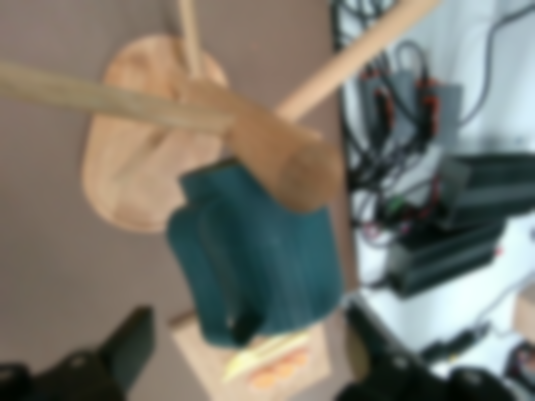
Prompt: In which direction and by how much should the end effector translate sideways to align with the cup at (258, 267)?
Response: 0.005 metres right

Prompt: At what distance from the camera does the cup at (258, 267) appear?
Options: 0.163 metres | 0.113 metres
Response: 0.163 metres

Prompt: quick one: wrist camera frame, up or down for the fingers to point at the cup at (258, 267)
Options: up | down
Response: up

